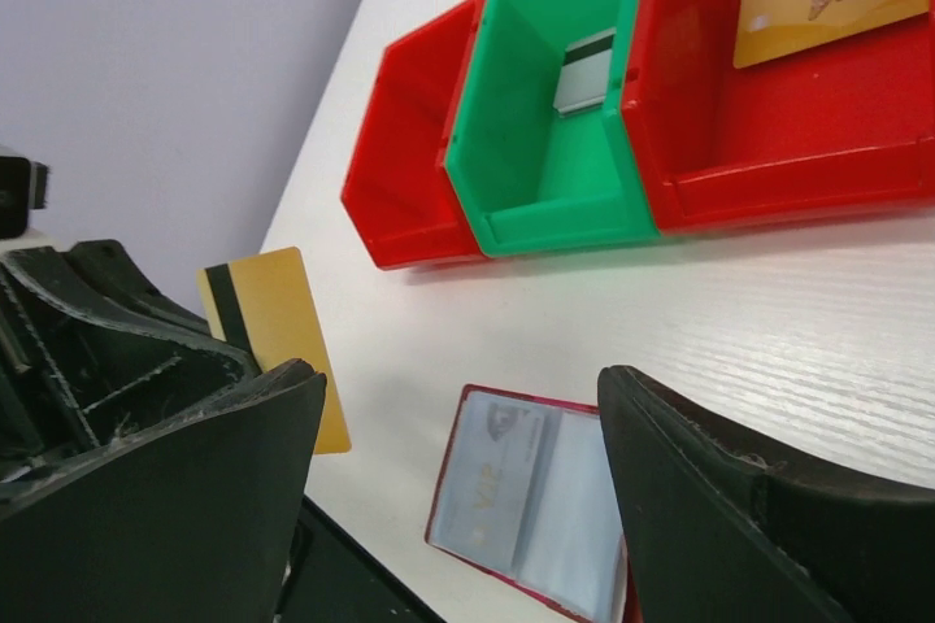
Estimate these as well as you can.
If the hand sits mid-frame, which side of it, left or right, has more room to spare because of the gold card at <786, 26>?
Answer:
left
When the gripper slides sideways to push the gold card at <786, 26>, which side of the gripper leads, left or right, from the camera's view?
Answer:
right
